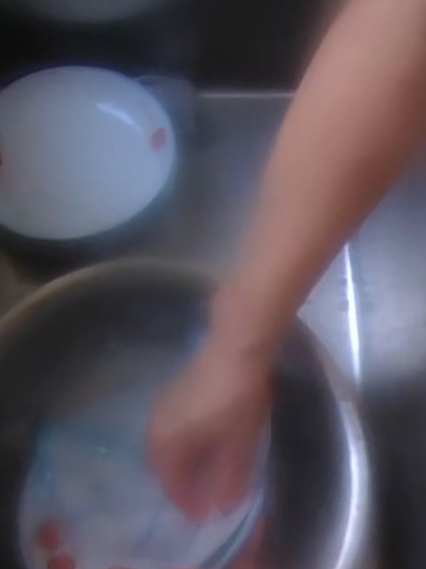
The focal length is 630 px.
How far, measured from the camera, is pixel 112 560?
40.9 centimetres

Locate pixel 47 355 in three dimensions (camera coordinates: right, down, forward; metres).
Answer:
(-0.119, 0.051, 0.456)

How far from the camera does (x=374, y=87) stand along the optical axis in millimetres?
280

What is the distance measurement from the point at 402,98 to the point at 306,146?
4.7 centimetres

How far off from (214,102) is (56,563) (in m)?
0.398

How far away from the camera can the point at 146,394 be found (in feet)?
1.519

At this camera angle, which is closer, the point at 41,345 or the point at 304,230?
the point at 304,230

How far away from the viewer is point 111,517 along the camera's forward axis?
16.74 inches

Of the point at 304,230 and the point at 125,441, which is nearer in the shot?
the point at 304,230

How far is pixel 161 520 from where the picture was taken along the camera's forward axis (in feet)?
1.362

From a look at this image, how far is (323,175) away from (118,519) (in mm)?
268

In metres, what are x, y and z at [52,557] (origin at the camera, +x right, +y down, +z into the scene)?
(-0.105, 0.178, 0.414)

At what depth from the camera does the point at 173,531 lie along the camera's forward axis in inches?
16.06

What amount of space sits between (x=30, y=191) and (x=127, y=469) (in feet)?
0.764

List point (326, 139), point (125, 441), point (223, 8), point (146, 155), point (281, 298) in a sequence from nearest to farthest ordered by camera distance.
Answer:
point (326, 139) < point (281, 298) < point (125, 441) < point (146, 155) < point (223, 8)

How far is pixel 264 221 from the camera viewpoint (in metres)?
0.323

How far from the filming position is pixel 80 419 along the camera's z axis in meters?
0.461

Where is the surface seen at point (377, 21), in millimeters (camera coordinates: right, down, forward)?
(69, -111, 266)

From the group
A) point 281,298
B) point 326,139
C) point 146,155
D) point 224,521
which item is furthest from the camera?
point 146,155

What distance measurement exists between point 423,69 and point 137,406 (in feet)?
0.976

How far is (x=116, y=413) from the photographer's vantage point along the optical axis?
18.11 inches

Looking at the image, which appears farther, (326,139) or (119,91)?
(119,91)

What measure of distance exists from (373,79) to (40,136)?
329 millimetres
